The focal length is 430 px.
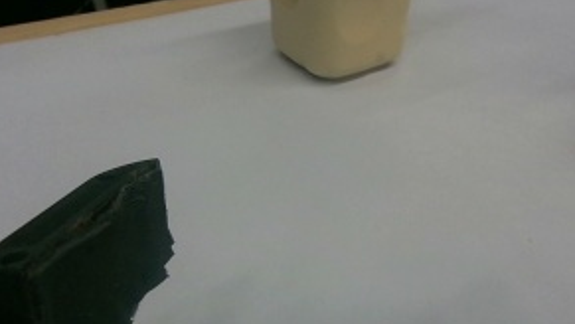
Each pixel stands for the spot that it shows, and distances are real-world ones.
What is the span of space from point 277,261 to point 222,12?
297mm

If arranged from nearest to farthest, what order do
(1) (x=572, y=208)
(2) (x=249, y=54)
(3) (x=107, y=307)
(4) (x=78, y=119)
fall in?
1. (3) (x=107, y=307)
2. (1) (x=572, y=208)
3. (4) (x=78, y=119)
4. (2) (x=249, y=54)

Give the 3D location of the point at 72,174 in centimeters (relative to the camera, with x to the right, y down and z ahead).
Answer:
(-11.2, 0.7, 23.9)

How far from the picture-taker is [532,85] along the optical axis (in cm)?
29.7

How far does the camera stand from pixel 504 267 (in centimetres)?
17.8

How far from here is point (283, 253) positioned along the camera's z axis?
192 millimetres

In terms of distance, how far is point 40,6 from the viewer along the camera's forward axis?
1509 millimetres

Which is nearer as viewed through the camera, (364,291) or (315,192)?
(364,291)

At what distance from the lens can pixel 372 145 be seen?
0.818 ft

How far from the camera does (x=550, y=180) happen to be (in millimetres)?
219

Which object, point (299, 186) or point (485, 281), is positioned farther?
point (299, 186)

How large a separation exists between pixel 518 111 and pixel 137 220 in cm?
26.8

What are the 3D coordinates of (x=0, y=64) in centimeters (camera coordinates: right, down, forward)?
(-21.0, -7.2, 34.2)

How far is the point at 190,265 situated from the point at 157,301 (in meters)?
0.020

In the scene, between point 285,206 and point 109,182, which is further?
point 285,206

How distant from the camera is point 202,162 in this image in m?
0.243

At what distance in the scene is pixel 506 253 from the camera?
0.184 metres

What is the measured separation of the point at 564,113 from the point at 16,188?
0.327m

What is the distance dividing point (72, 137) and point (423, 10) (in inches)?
12.96

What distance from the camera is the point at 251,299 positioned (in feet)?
0.575

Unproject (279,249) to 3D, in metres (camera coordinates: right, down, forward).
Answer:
(-0.003, 0.039, 0.194)

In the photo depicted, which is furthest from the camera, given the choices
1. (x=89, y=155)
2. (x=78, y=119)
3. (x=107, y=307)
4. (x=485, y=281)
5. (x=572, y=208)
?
(x=78, y=119)

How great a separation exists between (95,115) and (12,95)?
0.066 meters
